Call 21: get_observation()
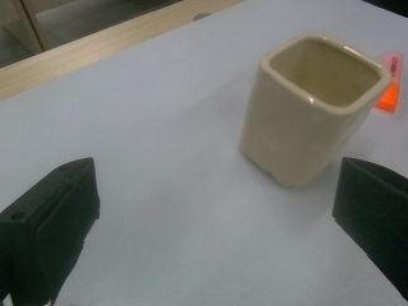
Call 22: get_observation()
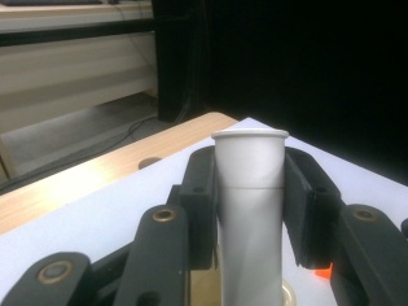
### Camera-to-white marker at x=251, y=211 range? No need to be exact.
~8cm.

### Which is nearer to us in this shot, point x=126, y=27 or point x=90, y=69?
Point x=126, y=27.

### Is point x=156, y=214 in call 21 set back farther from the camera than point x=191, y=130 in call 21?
No.

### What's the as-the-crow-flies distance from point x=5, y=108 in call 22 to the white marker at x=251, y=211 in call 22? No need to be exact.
~151cm.

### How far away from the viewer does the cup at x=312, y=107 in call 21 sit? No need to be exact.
~19cm.

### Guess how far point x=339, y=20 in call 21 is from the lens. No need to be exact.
~48cm.

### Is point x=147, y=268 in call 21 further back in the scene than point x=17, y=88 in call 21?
No.

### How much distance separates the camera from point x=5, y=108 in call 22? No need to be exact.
~129cm.

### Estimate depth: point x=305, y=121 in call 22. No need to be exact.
~101cm.

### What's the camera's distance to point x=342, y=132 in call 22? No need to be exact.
~91cm.

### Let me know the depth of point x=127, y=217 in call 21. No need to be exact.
~24cm.

